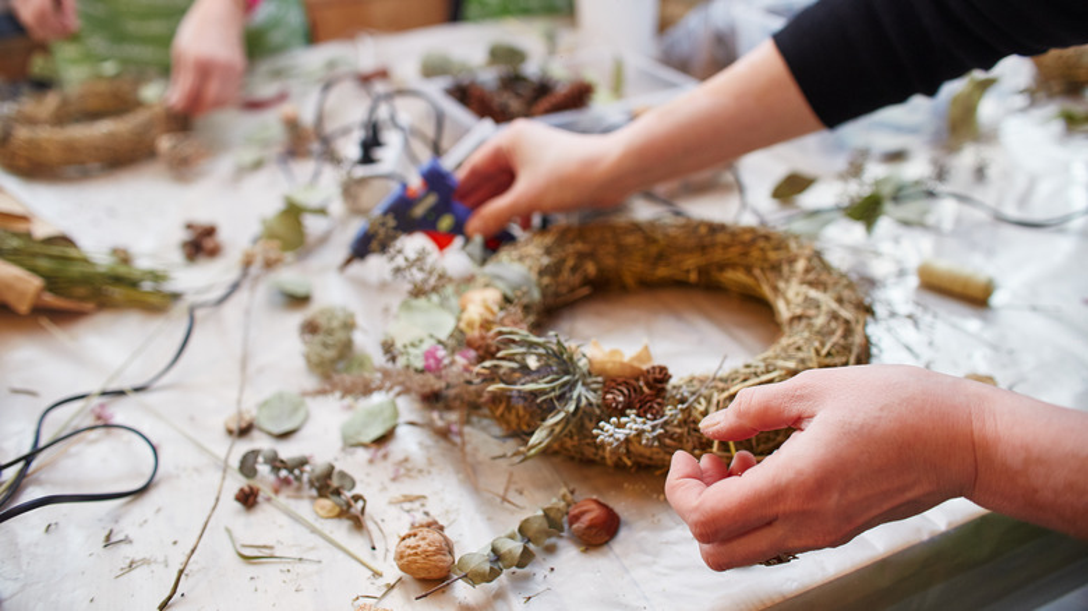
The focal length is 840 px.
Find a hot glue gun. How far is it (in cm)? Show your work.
Position in the image: (427, 204)
Edge pixels: (341, 268), (494, 127)
Span in pixels = sqrt((494 - 341)^2 + (268 - 127)^2) = 208 px
Physical span: about 16.2 cm
Depth = focal length * physical span / span in pixels = 840 * 16.2 / 208 = 65.4 cm
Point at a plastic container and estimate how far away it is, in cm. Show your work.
Position in the image: (608, 84)
Edge pixels: (435, 98), (698, 81)
Span in pixels = sqrt((698 - 435)^2 + (98 - 81)^2) = 264 px
Physical span: about 28.1 cm
Depth = focal length * physical span / span in pixels = 840 * 28.1 / 264 = 89.4 cm
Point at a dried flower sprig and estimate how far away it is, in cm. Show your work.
Position in the image: (511, 546)
Edge pixels: (416, 599), (573, 501)
Span in pixels = sqrt((573 - 416)^2 + (599 - 501)^2) = 185 px
Physical span: about 9.9 cm
Depth = focal length * physical span / span in pixels = 840 * 9.9 / 185 = 45.0 cm
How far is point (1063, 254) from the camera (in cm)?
65.7
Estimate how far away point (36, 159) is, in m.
0.83
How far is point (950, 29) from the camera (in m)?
0.53
